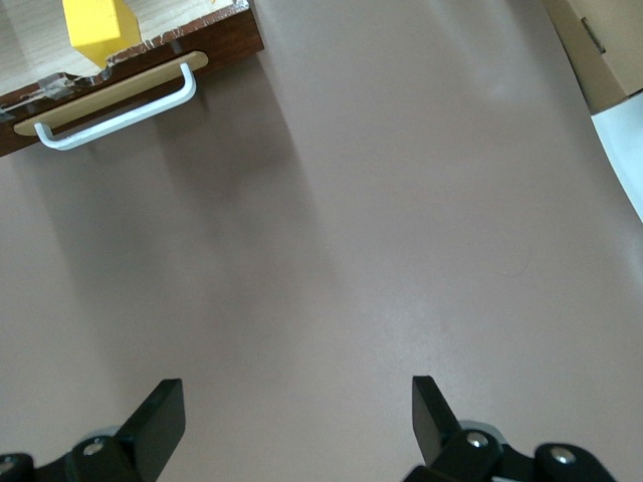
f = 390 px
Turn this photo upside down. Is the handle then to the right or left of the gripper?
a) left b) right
b)
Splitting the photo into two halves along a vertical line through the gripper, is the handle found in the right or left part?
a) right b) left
b)
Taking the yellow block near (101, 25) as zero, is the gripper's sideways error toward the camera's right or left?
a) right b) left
a)
